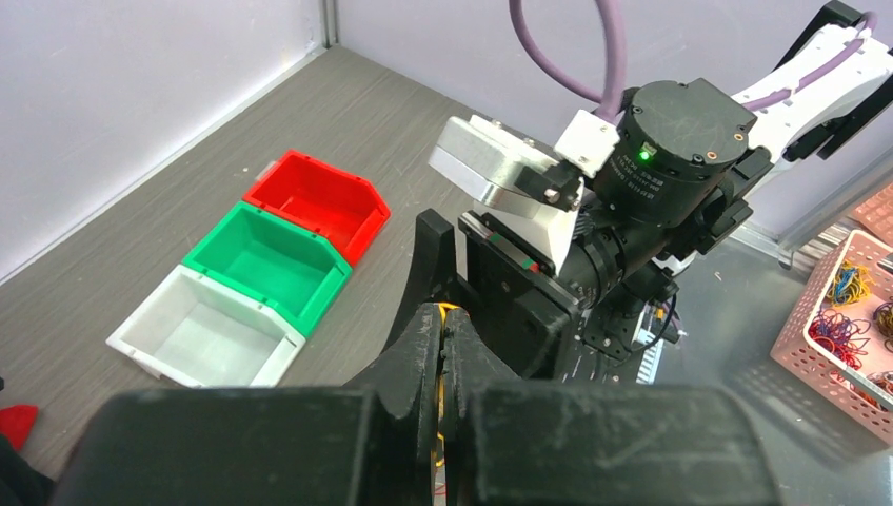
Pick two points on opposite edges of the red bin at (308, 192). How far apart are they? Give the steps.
Actual size: about 18.5 cm
Edge pixels: (271, 169), (376, 233)
Size in pixels = sqrt((376 - 271)^2 + (233 - 169)^2) = 123 px
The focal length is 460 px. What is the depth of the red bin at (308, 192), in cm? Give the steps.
Distance = focal length * actual size / size in pixels = 460 * 18.5 / 123 = 69.2 cm
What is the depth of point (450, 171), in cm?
18.8
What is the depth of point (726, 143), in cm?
20.5
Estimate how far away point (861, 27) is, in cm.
36.0
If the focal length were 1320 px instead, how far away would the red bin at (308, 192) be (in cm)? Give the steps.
Distance = focal length * actual size / size in pixels = 1320 * 18.5 / 123 = 198.5 cm
